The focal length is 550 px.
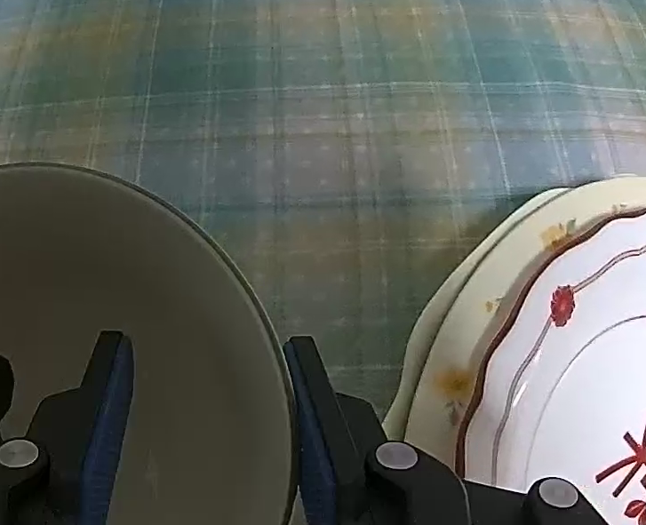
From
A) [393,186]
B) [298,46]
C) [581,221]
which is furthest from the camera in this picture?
[298,46]

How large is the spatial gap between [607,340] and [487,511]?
0.131 metres

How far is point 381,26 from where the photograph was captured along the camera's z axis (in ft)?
0.862

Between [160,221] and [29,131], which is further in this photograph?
[29,131]

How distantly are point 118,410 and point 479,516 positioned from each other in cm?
6.7

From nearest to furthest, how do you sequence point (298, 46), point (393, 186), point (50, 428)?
1. point (50, 428)
2. point (393, 186)
3. point (298, 46)

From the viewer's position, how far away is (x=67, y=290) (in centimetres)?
12.7

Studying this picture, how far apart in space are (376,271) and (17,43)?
9.33 inches

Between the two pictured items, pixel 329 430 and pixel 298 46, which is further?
pixel 298 46

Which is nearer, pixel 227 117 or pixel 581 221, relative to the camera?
pixel 581 221

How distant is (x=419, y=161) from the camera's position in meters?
0.237

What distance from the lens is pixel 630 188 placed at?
0.611 ft

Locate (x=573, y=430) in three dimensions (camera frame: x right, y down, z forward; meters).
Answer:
(0.090, 0.059, 0.173)

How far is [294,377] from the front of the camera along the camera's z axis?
10.6 cm

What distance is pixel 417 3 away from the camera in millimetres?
269

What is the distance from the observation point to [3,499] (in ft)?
0.201

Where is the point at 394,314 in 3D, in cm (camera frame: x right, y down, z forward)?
(2.8, 2.1, 21.5)

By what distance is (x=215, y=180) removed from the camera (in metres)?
0.233

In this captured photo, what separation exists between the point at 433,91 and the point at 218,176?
0.360 ft

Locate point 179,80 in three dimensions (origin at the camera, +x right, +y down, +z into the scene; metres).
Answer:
(-0.068, -0.089, 0.250)

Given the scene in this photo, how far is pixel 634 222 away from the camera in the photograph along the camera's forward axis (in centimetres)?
17.3

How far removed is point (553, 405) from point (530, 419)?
17mm

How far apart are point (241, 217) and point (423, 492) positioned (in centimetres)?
17.0
